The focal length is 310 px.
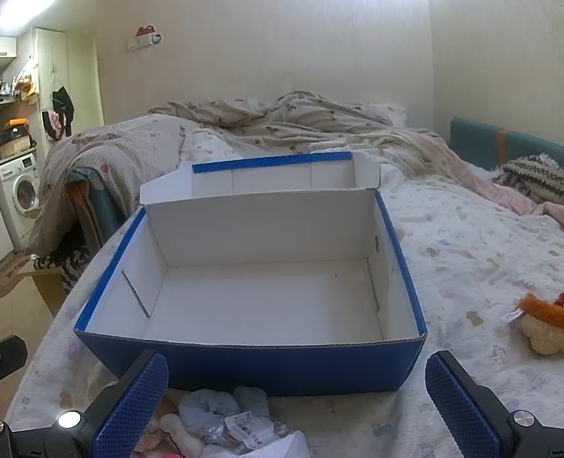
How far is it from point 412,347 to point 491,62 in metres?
1.561

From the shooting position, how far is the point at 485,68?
115.7 centimetres

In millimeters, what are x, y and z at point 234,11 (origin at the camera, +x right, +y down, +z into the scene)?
(-296, -1315, 1514)

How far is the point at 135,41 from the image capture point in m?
1.524

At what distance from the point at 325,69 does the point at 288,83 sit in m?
0.233

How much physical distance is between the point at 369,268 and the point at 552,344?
0.955ft

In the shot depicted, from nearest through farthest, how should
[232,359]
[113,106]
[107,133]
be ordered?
[232,359] → [107,133] → [113,106]

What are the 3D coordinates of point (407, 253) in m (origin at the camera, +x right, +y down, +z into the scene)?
(0.230, 0.042, 0.537)

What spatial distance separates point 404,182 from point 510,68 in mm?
829

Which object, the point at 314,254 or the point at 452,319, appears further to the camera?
the point at 314,254

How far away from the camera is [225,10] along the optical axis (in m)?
1.509

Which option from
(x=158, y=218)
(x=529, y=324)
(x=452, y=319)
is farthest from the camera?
(x=158, y=218)

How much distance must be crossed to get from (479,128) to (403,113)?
21.82 inches

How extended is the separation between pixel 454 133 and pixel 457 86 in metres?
0.312

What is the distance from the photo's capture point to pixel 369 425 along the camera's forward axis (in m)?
0.253

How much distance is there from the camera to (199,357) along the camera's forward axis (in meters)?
0.249

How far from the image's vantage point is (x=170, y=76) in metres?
1.633

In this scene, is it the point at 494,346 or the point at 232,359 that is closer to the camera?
the point at 232,359

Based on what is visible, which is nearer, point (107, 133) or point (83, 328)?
point (83, 328)

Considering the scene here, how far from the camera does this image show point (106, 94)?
163.4 cm

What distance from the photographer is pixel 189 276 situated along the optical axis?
18.75 inches

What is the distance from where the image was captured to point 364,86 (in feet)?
5.613

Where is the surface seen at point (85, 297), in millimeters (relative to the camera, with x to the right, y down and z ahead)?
(-349, 110, 458)
